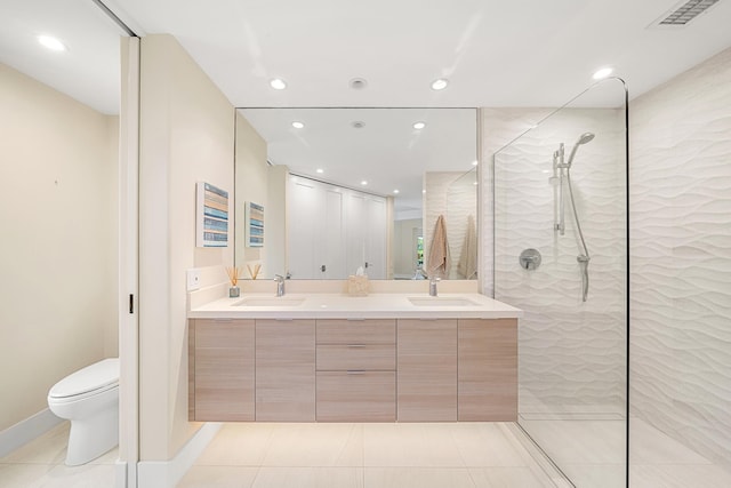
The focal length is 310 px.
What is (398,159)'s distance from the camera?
2332mm

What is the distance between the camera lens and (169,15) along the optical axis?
139 centimetres

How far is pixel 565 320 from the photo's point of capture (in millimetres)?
1733

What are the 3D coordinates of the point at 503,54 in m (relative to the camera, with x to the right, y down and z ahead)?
(0.74, -1.02, 1.64)

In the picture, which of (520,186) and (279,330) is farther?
(520,186)

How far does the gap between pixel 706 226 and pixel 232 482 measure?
2914mm

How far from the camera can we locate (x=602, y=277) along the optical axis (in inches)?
58.4

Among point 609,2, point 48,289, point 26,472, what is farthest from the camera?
point 48,289

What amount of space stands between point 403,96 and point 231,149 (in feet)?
4.18

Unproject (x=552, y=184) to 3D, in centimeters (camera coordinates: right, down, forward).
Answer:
(108, -34, 177)

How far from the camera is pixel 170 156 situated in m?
1.52

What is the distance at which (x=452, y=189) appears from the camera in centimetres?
229

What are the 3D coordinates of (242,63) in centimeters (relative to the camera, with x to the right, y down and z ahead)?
(-69, -102, 173)

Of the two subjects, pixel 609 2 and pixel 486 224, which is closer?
pixel 609 2

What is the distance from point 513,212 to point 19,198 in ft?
10.2

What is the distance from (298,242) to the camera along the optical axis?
2344mm

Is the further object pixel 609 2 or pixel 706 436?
pixel 706 436

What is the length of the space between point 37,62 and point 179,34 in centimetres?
99

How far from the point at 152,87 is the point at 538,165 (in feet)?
7.09

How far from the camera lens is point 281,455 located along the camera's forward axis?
1.78 m

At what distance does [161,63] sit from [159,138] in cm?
38

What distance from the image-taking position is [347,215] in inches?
93.4

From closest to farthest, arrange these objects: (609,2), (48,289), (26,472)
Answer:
(609,2) < (26,472) < (48,289)
